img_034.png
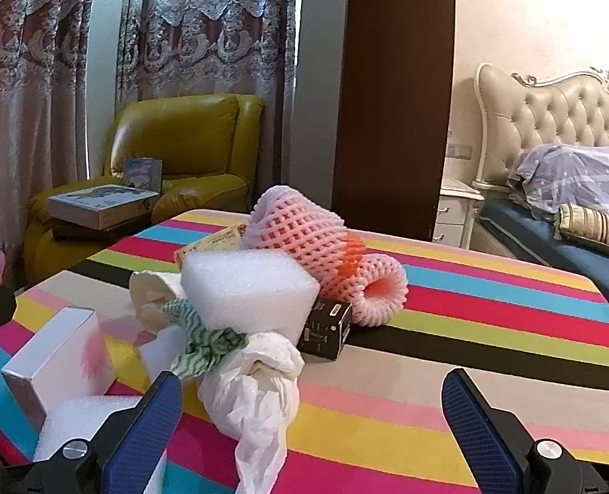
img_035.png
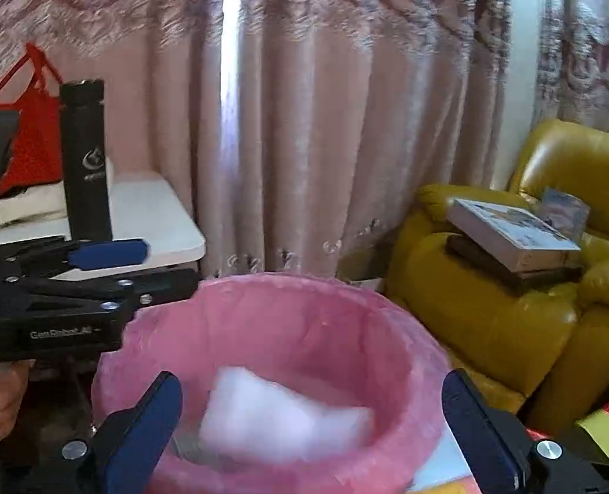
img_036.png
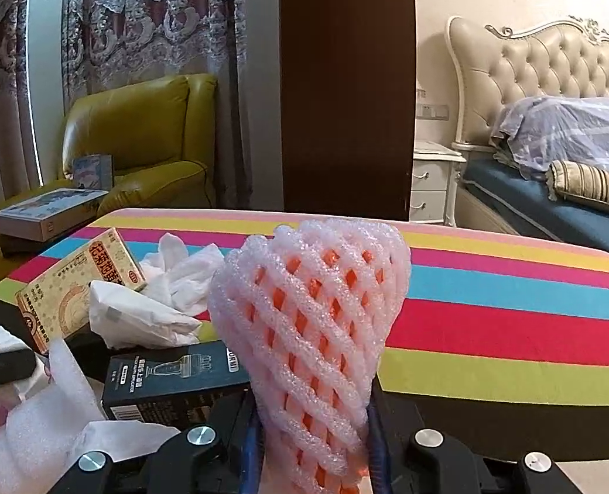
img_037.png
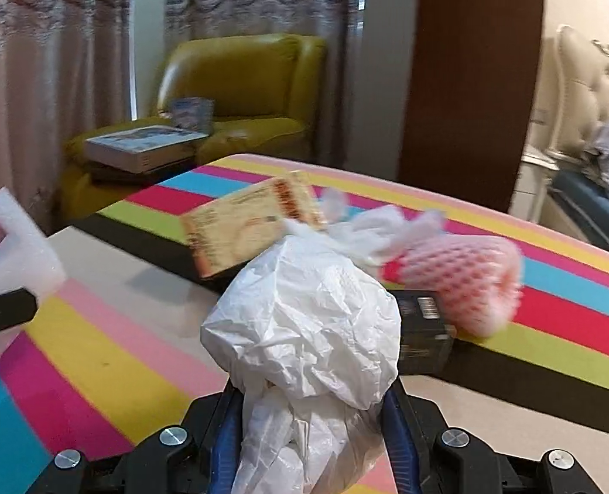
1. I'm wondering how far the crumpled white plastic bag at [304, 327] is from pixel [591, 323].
31 cm
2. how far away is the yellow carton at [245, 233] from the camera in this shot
26 cm
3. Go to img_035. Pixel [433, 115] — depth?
129 cm
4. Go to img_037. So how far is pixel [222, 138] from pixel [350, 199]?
72 cm
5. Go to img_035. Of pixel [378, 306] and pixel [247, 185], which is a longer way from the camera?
pixel [247, 185]
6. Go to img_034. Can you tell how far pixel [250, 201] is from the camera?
181 cm
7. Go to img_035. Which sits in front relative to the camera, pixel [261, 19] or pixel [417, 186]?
pixel [261, 19]
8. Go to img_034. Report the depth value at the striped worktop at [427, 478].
19 cm
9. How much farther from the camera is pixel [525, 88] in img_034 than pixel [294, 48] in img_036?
105 cm
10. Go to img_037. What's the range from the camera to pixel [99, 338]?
23 cm
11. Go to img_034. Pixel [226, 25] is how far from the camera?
173 cm
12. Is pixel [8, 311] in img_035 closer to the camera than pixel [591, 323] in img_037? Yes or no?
yes
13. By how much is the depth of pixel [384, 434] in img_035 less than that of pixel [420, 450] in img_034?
3 cm
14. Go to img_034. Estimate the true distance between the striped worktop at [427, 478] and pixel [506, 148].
205 cm
